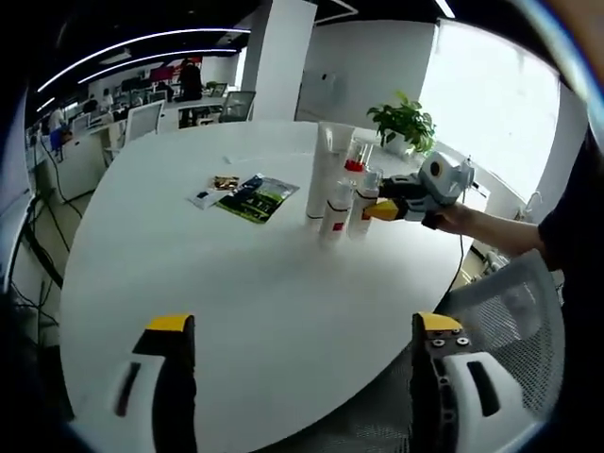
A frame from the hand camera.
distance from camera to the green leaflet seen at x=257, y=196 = 40.5 centimetres.
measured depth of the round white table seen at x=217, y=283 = 23.9 centimetres.
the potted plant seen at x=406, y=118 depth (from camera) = 81.5 centimetres.
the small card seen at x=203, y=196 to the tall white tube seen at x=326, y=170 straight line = 26.4 centimetres.
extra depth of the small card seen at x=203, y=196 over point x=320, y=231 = 6.7 centimetres.
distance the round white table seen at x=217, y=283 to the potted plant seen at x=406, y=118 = 106.0 centimetres.
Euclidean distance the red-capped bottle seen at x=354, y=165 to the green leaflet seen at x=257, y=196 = 21.1 centimetres.
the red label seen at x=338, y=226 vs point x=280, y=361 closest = Point x=280, y=361.
